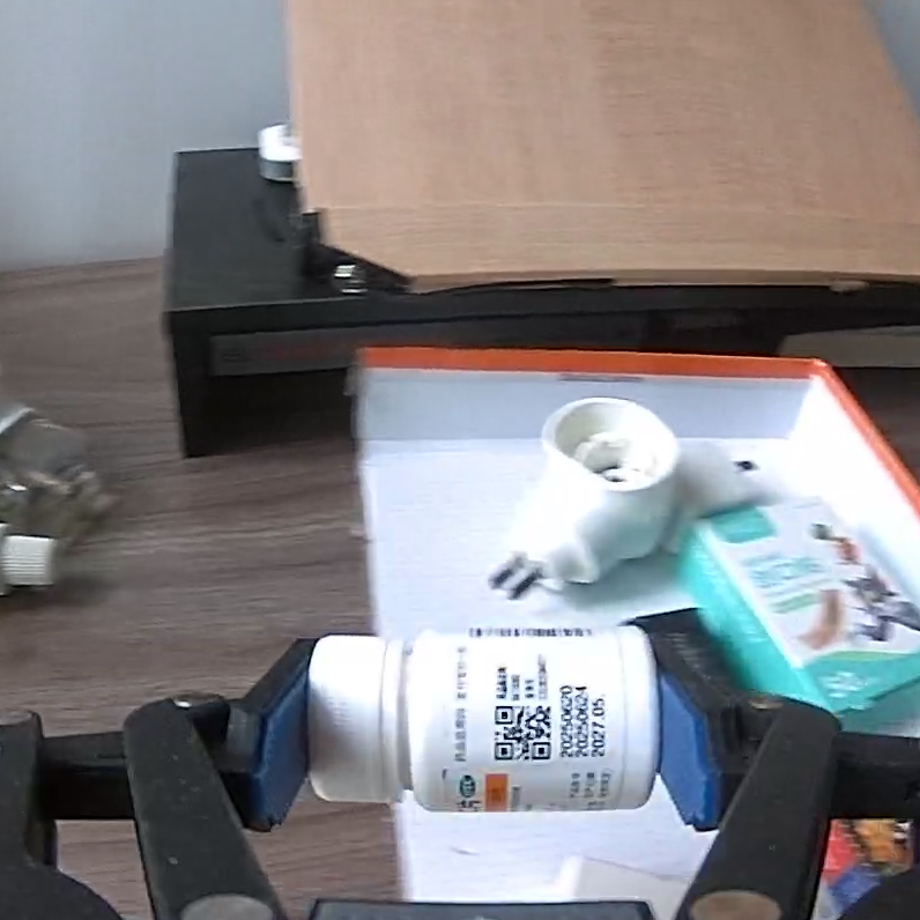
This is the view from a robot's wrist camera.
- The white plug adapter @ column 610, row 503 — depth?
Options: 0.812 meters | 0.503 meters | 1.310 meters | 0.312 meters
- 0.312 meters
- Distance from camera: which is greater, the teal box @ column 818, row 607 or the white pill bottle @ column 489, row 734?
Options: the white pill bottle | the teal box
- the teal box
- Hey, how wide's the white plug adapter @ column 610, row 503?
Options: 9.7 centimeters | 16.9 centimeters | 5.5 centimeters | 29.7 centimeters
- 5.5 centimeters
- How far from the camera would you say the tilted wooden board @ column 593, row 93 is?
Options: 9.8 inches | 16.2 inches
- 16.2 inches
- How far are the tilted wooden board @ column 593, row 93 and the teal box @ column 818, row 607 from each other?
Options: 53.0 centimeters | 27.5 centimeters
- 27.5 centimeters
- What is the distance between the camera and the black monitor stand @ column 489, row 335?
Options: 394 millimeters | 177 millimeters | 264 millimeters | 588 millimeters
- 394 millimeters
